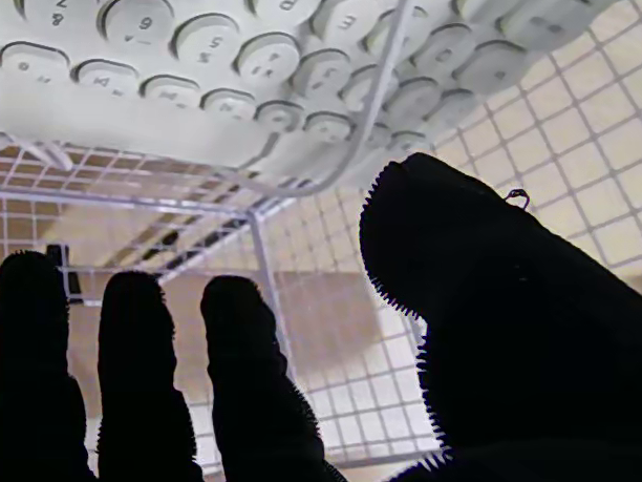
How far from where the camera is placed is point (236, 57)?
0.149 metres

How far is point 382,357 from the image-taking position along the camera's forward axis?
638 millimetres

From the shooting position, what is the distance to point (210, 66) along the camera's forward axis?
0.491ft

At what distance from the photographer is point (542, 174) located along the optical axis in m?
0.467

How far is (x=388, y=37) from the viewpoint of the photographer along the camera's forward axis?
0.524ft

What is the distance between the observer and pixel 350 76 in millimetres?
172
